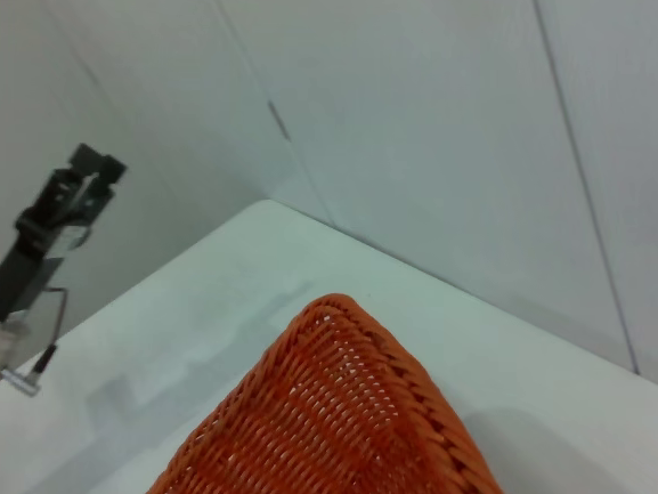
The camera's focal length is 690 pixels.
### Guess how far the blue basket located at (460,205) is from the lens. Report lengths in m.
The camera can't see the blue basket from here.

